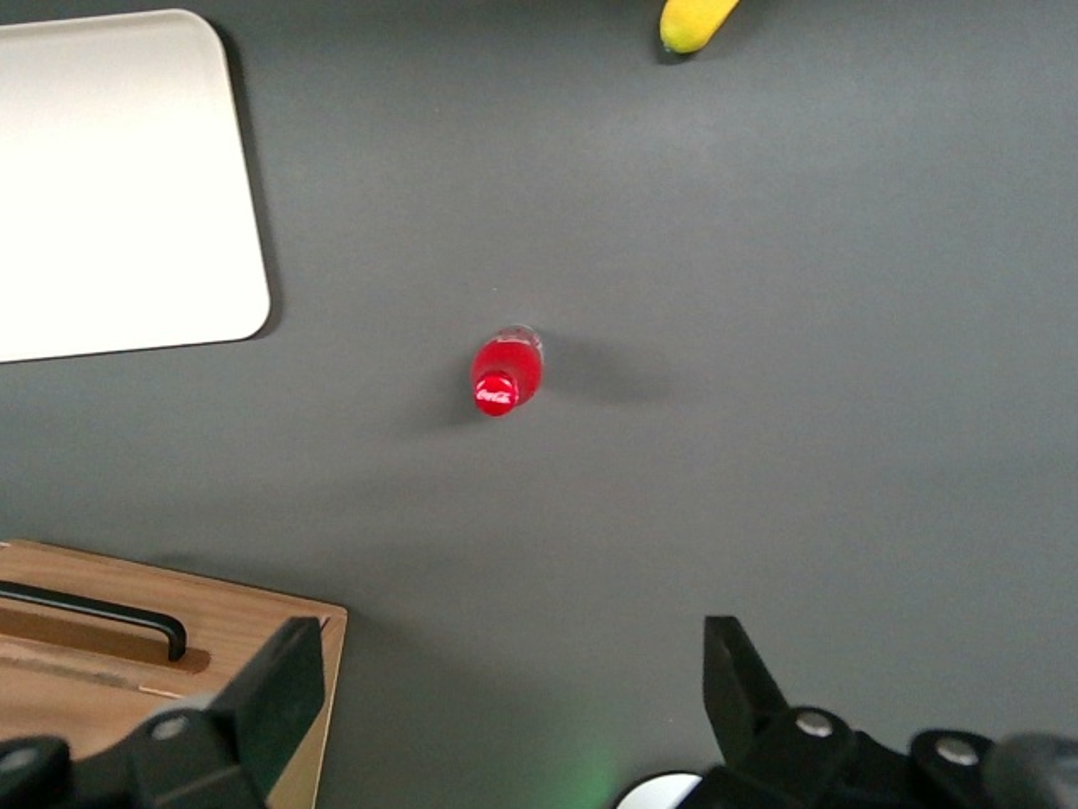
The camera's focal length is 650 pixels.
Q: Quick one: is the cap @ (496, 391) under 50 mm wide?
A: Yep
